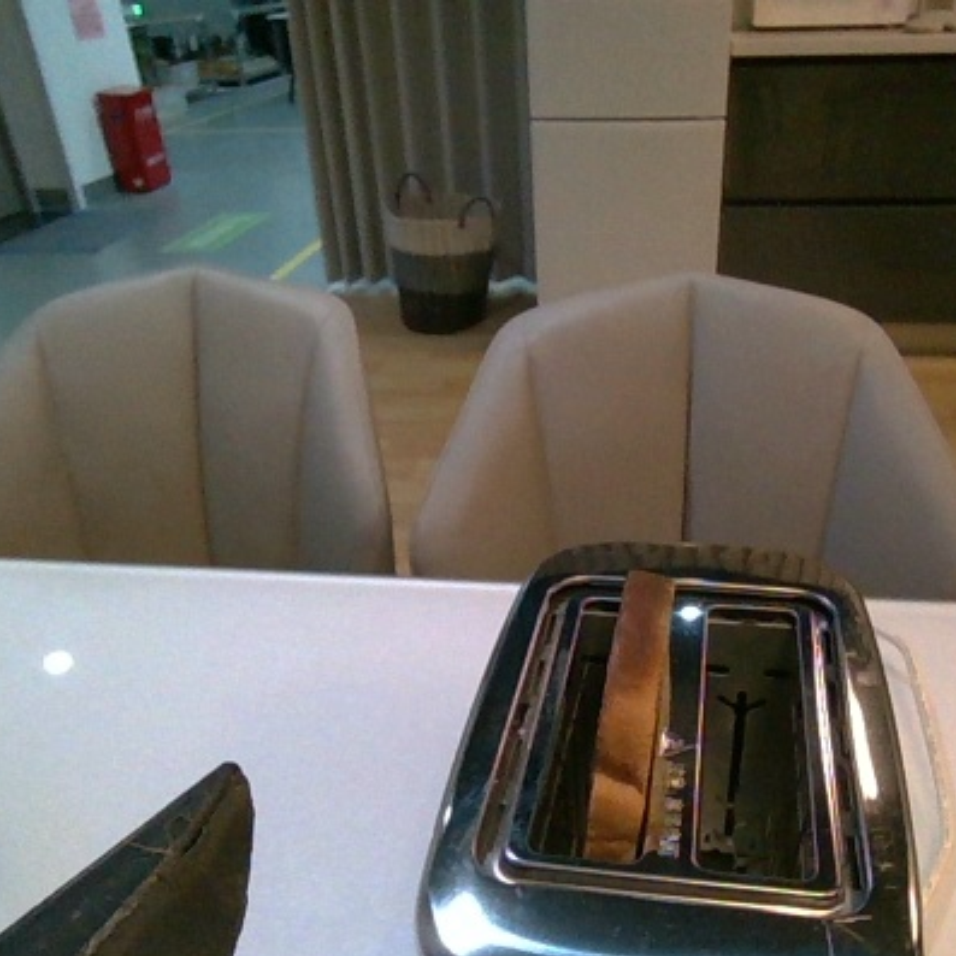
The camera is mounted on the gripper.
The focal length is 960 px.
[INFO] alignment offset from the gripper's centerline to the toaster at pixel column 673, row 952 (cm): right by 2.2; down by 15.0
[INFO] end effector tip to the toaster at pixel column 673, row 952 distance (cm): 18.3
